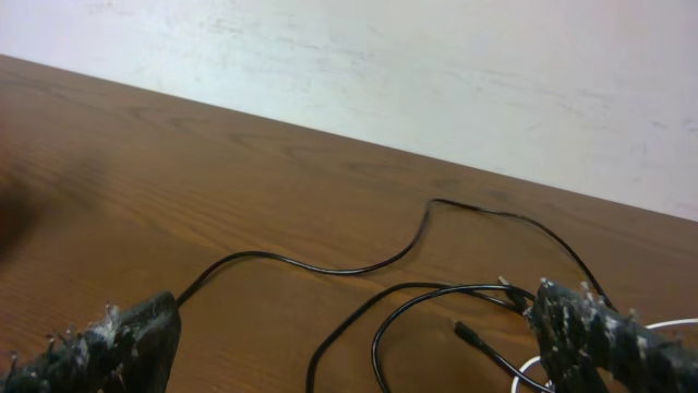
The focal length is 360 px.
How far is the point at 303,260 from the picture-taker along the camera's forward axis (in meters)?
0.351

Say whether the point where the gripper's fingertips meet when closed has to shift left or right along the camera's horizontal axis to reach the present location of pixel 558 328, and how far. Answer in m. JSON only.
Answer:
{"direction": "right", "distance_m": 0.050}

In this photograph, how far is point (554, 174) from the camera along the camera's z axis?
0.553m

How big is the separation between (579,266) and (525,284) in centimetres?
9.0

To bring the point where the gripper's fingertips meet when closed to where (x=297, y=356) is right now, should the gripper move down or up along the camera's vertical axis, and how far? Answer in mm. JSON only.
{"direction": "down", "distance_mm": 86}

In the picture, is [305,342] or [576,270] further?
[576,270]

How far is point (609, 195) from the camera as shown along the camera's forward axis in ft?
1.806

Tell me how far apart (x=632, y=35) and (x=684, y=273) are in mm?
302

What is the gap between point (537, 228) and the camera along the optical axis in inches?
18.11

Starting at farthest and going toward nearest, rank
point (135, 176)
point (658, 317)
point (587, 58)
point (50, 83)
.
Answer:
point (50, 83) → point (587, 58) → point (135, 176) → point (658, 317)

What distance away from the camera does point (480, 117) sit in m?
0.539

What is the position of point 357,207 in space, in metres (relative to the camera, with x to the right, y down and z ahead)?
(0.014, 0.016, 0.441)

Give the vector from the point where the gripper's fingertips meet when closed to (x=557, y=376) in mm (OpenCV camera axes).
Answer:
(51, 8, -11)

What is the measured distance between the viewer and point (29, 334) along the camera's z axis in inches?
9.78

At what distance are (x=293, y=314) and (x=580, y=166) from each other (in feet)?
1.618

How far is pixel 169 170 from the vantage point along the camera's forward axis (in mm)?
455

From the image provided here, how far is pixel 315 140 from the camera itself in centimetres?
59.4

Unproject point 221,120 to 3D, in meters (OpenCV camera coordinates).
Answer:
(-0.213, -0.128, 0.608)

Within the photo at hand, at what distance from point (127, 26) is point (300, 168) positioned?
440 millimetres

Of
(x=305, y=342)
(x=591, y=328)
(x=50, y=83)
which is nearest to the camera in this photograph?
(x=591, y=328)

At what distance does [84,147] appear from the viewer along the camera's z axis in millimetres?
472

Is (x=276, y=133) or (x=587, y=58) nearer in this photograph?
(x=587, y=58)

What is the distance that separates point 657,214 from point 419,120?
1.296 feet

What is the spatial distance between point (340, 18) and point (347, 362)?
0.468 meters

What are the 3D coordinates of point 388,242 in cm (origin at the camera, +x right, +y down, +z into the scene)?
(4.8, 5.3, 39.3)

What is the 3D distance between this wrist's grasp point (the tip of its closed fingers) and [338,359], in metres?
0.193

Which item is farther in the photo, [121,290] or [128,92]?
[128,92]
